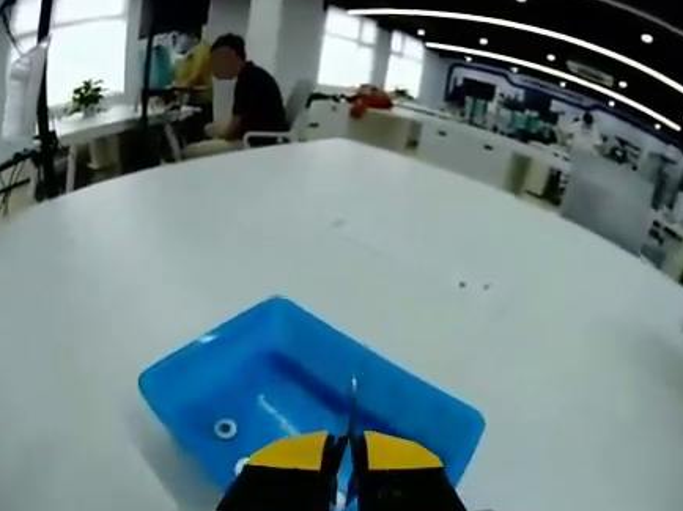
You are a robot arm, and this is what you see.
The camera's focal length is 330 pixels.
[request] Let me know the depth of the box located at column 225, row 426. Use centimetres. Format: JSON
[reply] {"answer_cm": 18.9}
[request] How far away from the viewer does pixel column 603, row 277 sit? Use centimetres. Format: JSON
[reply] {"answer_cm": 46.4}
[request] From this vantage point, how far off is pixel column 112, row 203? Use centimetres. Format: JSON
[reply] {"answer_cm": 47.7}
